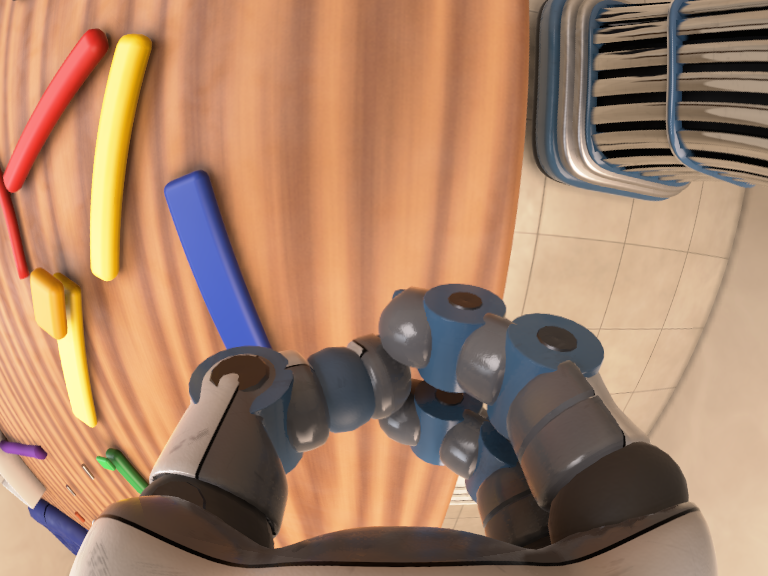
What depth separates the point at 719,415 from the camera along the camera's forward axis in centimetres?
86.8

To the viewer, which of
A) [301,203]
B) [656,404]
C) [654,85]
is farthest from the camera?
[656,404]

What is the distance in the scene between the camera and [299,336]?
0.235m

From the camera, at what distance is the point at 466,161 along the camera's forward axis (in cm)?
17.9

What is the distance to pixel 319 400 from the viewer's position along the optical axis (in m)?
0.078

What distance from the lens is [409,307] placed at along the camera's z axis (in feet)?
0.282

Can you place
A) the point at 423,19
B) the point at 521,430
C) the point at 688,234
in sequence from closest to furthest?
the point at 521,430 < the point at 423,19 < the point at 688,234

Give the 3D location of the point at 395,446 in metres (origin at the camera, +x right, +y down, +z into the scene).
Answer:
(0.010, 0.136, 0.279)

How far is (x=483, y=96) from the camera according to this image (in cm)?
16.3

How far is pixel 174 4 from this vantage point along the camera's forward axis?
139 millimetres

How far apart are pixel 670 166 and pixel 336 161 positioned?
64.8cm

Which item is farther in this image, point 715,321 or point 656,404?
point 656,404

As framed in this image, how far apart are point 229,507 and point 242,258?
0.607ft

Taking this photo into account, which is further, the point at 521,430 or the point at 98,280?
the point at 98,280

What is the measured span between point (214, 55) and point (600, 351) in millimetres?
228

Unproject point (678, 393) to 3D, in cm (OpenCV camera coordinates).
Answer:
(135.0, 48.4, 115.3)

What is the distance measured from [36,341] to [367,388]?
462mm

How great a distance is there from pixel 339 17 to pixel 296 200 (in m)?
0.108

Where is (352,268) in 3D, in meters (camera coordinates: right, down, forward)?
(-0.019, -0.012, 0.211)

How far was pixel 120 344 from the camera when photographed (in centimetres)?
25.5

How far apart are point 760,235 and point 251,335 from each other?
155.1cm

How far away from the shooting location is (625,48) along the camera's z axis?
450 millimetres

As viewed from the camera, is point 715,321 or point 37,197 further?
point 715,321
